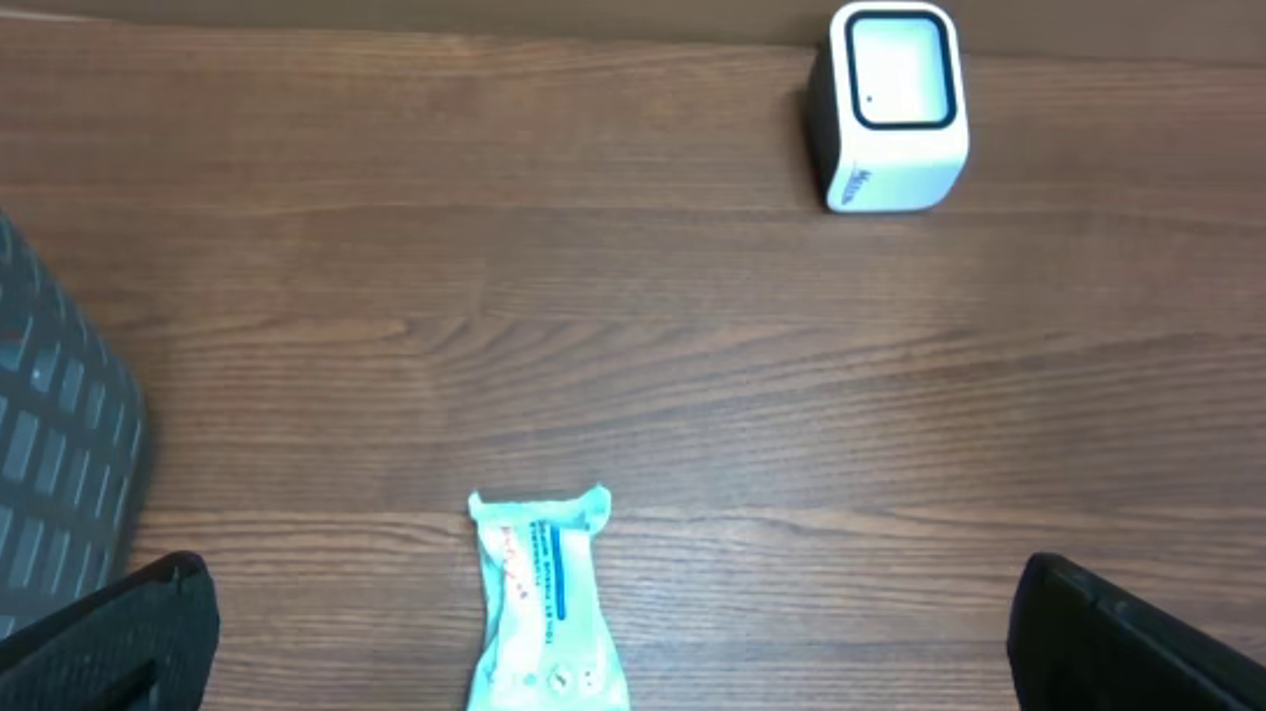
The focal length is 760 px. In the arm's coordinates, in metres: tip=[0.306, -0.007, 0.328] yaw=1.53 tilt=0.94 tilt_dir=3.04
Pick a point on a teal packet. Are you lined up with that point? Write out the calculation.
Teal packet: at (546, 695)
Where the gripper would land if it went straight down: (546, 689)
Error right in the image ~ 0.000 m
Error up in the image ~ -0.003 m
Image right, in the arm's axes = (cos(yaw), sin(yaw)) = (cos(1.53), sin(1.53)) = (0.041, 0.999)
Image up, in the arm's axes = (-sin(yaw), cos(yaw)) = (-0.999, 0.041)
Move = error right * image right + error up * image up = 0.000 * (0.041, 0.999) + (-0.003) * (-0.999, 0.041) = (0.003, 0.000) m
Target = tip + move = (0.306, -0.007) + (0.003, 0.000) = (0.309, -0.007) m
Length of the move = sqrt(0.003**2 + 0.000**2) = 0.003 m
Lined up (within 0.02 m)? 0.003 < 0.02, so yes
